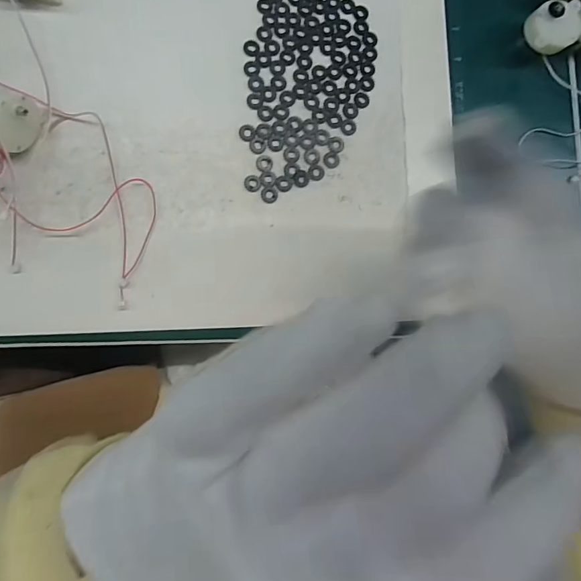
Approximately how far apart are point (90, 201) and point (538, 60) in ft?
1.047

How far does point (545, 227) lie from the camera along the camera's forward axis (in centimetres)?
17.9

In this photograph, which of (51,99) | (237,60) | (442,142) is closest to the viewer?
(51,99)

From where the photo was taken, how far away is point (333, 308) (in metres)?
0.255

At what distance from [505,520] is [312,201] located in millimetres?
185

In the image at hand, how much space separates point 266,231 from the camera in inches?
10.01

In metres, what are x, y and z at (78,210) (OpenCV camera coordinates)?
(-0.124, -0.048, 0.228)

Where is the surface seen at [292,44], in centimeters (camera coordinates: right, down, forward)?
(0.1, -16.3, 25.0)

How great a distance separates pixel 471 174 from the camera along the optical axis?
0.577ft

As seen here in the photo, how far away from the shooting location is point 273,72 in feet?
0.813

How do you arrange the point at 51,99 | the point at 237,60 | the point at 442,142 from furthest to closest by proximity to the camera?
1. the point at 442,142
2. the point at 237,60
3. the point at 51,99

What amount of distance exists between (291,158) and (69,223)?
139 mm

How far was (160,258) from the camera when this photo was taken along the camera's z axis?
241 mm

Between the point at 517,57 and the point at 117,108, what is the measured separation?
0.278 metres

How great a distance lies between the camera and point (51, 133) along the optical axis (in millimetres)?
220

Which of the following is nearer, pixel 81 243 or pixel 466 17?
pixel 81 243

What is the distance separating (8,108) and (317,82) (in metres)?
0.182

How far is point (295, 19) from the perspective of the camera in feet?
0.816

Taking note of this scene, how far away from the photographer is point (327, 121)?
258mm

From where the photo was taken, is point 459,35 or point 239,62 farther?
point 459,35

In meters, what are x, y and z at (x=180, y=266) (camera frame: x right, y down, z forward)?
(-0.067, -0.017, 0.247)

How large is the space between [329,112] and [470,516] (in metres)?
0.224
